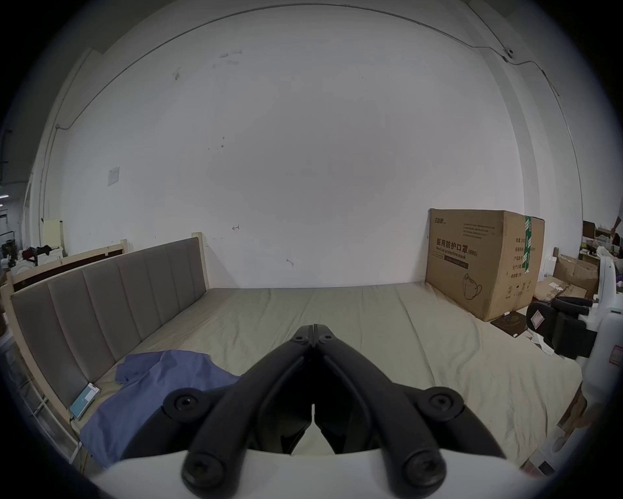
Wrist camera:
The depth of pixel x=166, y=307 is 68.9 centimetres.
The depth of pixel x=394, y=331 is 62.7 centimetres.
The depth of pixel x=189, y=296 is 89.3 centimetres.
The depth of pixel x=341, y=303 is 89.8 centimetres.
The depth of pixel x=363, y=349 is 55.0 centimetres.
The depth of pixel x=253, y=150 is 101.2 centimetres.
